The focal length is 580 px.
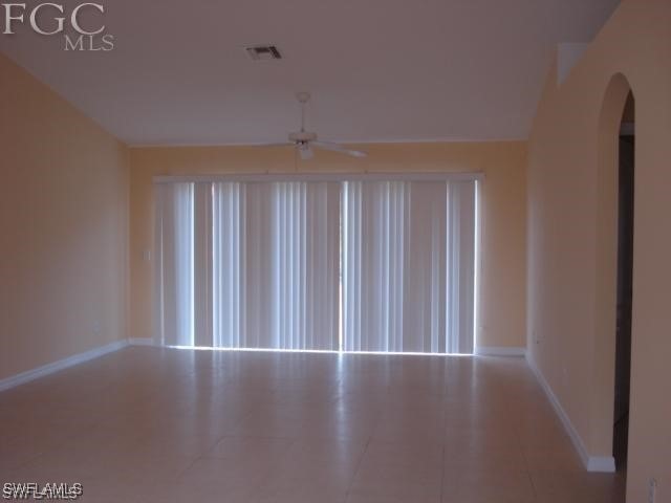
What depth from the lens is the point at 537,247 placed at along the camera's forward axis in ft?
19.6

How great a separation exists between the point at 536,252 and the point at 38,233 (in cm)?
512

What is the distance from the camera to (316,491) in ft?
10.9

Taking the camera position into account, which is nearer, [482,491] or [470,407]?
[482,491]

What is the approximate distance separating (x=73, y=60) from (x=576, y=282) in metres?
4.76

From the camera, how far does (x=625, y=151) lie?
4293 millimetres

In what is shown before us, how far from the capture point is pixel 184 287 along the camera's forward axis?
7770 millimetres

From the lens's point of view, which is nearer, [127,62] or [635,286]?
[635,286]

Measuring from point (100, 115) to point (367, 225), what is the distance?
3.45 metres

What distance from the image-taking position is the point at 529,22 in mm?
4516

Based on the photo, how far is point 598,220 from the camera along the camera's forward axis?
347 centimetres

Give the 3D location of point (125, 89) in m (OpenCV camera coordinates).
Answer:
(-2.19, -1.69, 6.07)

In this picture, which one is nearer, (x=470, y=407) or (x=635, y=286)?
(x=635, y=286)

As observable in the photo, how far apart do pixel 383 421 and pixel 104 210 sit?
181 inches

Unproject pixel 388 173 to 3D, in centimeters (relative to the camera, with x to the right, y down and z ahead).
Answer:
(67, -98, 733)

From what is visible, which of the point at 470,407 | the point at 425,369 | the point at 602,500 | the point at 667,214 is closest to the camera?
the point at 667,214

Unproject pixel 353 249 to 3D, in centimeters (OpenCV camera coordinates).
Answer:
(23, -2, 739)

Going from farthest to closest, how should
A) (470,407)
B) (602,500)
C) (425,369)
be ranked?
(425,369), (470,407), (602,500)

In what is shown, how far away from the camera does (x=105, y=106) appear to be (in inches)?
258

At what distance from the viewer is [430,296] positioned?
7258mm

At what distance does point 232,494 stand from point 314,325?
4.25m

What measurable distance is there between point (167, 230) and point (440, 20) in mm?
4720

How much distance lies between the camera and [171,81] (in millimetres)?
5793
